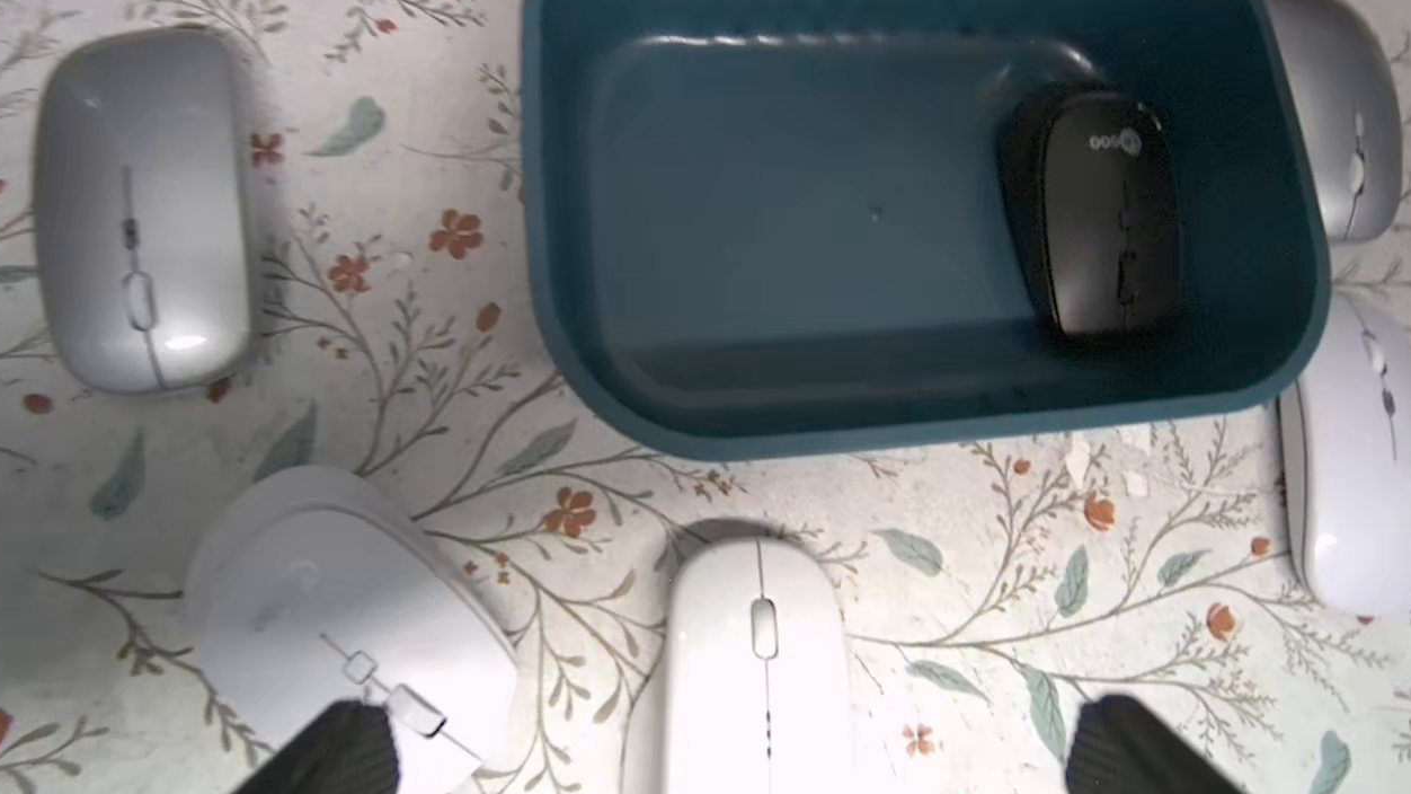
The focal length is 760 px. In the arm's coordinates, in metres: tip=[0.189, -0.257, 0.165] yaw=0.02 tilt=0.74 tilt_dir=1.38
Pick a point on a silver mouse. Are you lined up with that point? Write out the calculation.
Silver mouse: pixel (144, 211)
Going straight down, the gripper lands at: (634, 601)
Offset right in the picture ~ -0.146 m
Offset up in the picture ~ 0.107 m
Picture right, in the arm's axes = (cos(yaw), sin(yaw)) = (cos(0.02), sin(0.02)) = (1.000, 0.020)
Picture up, in the arm's axes = (-sin(yaw), cos(yaw)) = (-0.020, 1.000)
Move = offset right * picture right + offset up * picture up = -0.146 * (1.000, 0.020) + 0.107 * (-0.020, 1.000) = (-0.148, 0.104) m
Target = tip + move = (0.189, -0.257) + (-0.148, 0.104) = (0.041, -0.153) m
Distance to move = sqrt((-0.148)**2 + 0.104**2) = 0.181 m
Lined up (within 0.02 m)? 0.181 >= 0.02, so no
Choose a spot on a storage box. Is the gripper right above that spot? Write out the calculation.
Storage box: pixel (906, 393)
Going straight down, the gripper lands at: (634, 601)
Offset right in the picture ~ 0.093 m
Offset up in the picture ~ 0.063 m
Picture right, in the arm's axes = (cos(yaw), sin(yaw)) = (cos(0.02), sin(0.02)) = (1.000, 0.020)
Picture up, in the arm's axes = (-sin(yaw), cos(yaw)) = (-0.020, 1.000)
Move = offset right * picture right + offset up * picture up = 0.093 * (1.000, 0.020) + 0.063 * (-0.020, 1.000) = (0.092, 0.065) m
Target = tip + move = (0.189, -0.257) + (0.092, 0.065) = (0.281, -0.192) m
Distance to move = sqrt(0.092**2 + 0.065**2) = 0.113 m
Lined up (within 0.02 m)? 0.113 >= 0.02, so no
